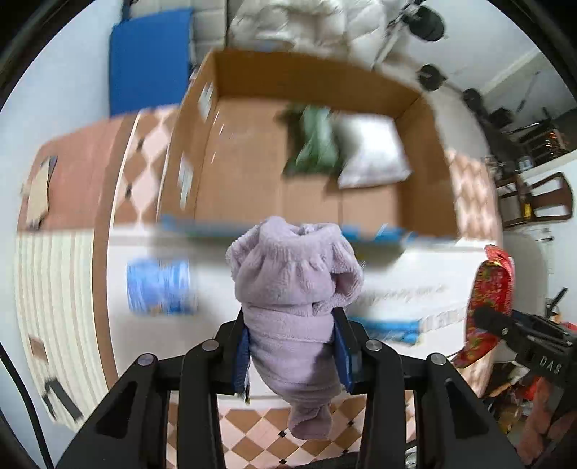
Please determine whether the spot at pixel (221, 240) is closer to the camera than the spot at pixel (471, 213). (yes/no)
yes
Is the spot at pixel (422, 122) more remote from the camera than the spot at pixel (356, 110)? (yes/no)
no
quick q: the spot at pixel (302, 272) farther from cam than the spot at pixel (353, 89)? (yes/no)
no
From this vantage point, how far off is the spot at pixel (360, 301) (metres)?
0.313 m
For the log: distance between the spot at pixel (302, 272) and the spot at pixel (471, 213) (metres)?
0.530 m
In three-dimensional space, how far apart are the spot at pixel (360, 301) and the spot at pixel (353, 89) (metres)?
0.344 m
